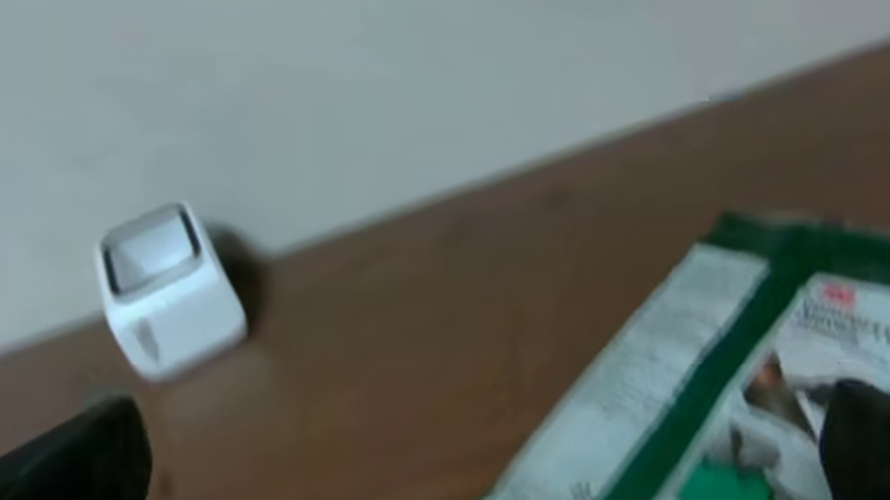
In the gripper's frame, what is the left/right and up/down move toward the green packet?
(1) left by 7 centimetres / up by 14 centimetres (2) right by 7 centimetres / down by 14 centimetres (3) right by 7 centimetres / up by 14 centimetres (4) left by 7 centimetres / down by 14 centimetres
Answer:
(2) right by 7 centimetres / down by 14 centimetres
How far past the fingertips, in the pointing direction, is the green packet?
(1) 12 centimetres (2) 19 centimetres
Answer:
(1) 12 centimetres
